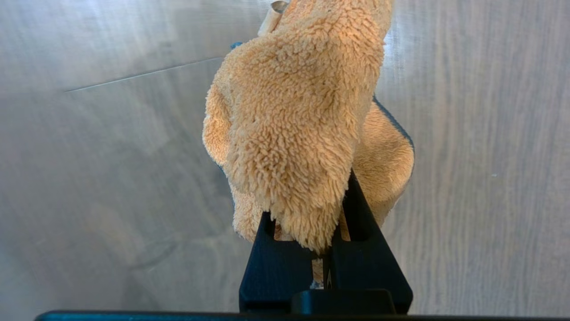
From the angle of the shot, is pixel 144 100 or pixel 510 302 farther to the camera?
pixel 510 302

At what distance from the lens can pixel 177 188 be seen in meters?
0.26

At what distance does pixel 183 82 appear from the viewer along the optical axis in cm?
22.9

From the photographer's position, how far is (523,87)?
0.782 ft

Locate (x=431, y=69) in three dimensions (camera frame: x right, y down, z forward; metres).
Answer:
(0.122, -0.074, 0.232)

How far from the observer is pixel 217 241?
0.28m

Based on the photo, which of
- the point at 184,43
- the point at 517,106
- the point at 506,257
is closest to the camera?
the point at 184,43

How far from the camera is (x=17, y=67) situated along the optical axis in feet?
0.73

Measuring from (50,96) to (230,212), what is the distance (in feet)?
0.57

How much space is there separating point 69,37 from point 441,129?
310mm

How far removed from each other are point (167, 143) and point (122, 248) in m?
0.12

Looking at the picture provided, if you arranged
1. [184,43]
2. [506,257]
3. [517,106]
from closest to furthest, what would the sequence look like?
[184,43]
[517,106]
[506,257]

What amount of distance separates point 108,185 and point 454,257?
33.6cm

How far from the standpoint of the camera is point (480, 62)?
23.2 cm

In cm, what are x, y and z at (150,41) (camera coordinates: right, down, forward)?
(-10.0, -9.0, 21.8)

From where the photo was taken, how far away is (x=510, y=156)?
0.26m

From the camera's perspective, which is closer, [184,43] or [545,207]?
[184,43]

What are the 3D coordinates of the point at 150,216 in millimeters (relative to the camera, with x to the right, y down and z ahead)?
(-124, 53, 269)

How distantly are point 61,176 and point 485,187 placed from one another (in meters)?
0.38

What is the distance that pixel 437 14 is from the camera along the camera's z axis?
218 millimetres

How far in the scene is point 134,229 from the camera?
27.4 cm

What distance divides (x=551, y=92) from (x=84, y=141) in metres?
0.40
